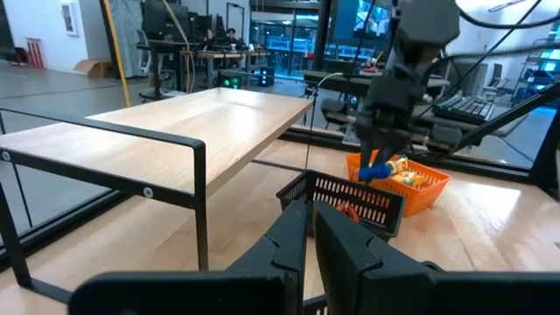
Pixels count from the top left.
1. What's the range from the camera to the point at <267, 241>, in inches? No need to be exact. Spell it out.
three inches
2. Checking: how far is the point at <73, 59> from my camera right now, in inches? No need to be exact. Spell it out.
one hundred fifty-nine inches
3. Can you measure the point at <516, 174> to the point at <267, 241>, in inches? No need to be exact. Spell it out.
thirty-one inches
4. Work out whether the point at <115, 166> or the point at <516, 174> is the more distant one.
the point at <516, 174>
